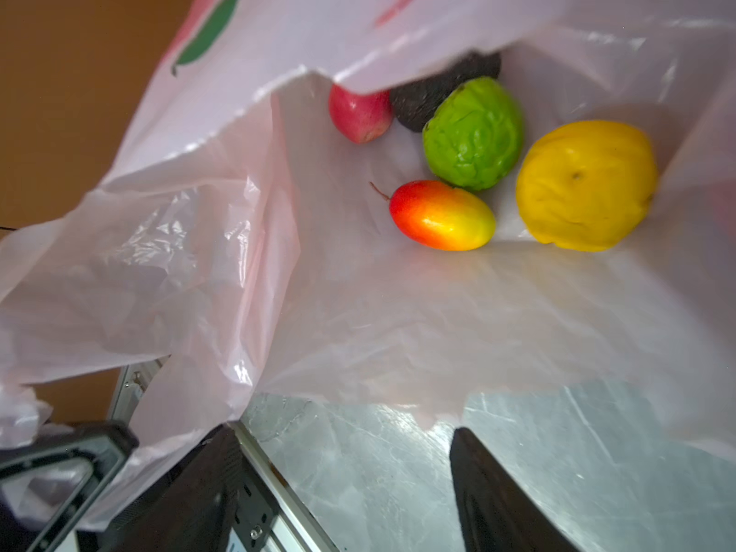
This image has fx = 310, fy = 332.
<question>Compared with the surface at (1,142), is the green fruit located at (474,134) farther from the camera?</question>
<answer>no</answer>
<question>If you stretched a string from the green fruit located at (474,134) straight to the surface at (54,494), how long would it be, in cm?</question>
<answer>29.0 cm</answer>
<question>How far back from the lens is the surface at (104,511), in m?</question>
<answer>0.141 m</answer>
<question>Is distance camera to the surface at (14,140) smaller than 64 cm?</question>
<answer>yes</answer>
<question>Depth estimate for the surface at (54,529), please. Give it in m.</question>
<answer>0.129 m</answer>
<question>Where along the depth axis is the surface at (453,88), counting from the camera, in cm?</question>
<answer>23.8 cm</answer>
